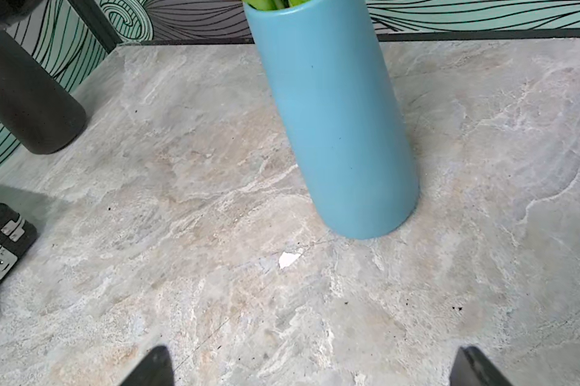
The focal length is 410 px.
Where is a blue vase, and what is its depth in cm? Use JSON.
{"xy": [318, 47], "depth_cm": 24.8}
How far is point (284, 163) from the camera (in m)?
0.473
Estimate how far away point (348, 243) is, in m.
0.381
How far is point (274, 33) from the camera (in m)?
0.248
